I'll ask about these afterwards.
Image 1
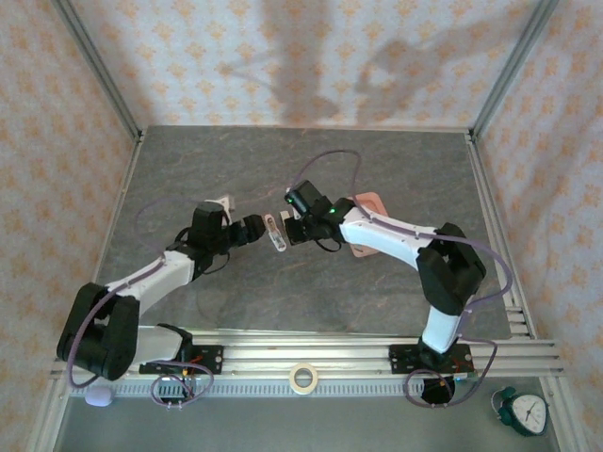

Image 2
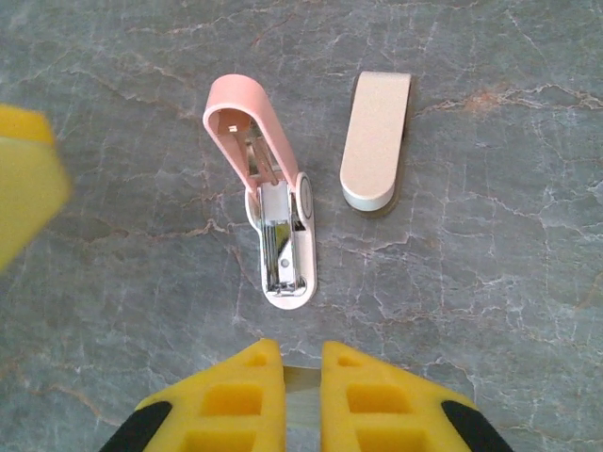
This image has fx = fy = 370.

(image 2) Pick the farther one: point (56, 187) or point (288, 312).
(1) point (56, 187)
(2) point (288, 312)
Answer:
2
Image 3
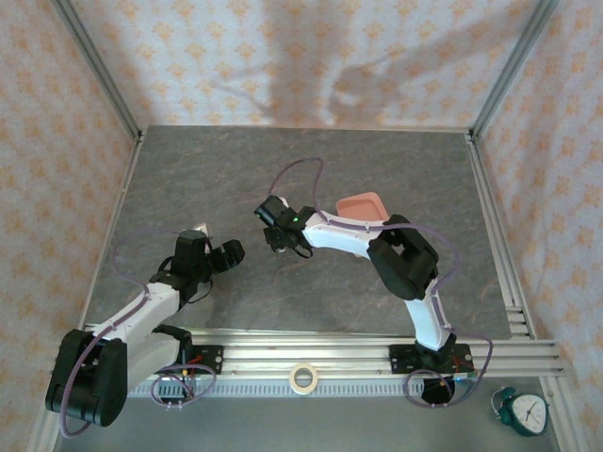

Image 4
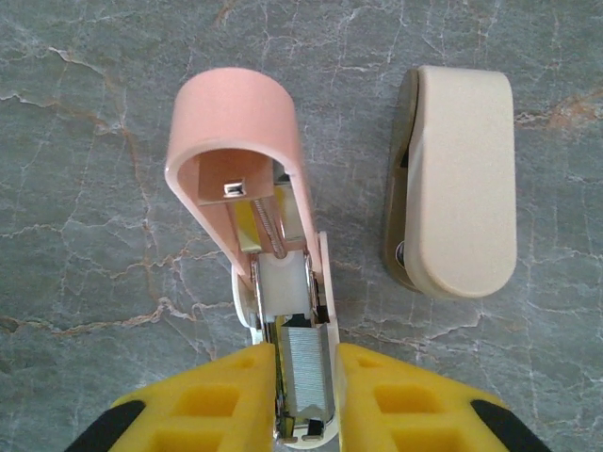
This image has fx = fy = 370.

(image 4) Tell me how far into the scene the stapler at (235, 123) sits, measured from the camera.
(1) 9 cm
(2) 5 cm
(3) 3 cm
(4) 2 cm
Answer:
2
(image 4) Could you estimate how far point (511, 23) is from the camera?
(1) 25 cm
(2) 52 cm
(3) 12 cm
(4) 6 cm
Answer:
3
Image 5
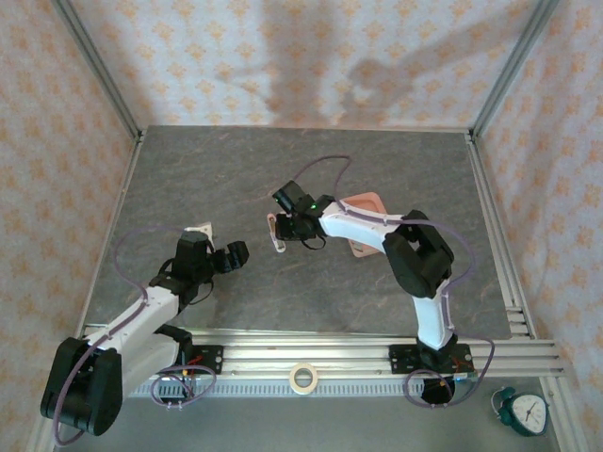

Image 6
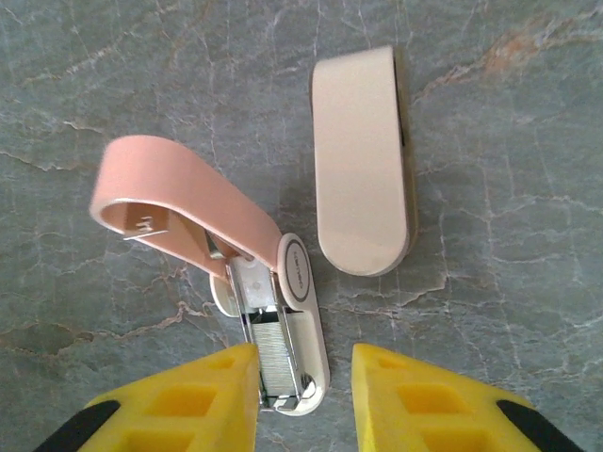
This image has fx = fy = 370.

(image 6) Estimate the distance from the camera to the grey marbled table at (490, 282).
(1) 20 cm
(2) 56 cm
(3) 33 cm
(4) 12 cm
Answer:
4
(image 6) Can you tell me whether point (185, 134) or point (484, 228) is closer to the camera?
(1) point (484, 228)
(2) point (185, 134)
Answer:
1
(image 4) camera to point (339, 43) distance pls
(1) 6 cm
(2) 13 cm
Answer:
2
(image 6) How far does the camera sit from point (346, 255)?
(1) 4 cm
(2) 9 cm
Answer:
2
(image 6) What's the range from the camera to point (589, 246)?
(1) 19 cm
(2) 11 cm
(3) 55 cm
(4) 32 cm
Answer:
2
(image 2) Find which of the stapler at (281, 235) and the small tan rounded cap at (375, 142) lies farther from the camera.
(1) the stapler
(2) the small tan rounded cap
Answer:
1
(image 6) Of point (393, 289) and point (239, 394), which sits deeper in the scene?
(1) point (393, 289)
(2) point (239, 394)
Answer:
1
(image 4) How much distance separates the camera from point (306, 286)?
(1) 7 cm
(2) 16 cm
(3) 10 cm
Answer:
3
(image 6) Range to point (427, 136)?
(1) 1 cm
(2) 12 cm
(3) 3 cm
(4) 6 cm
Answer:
2
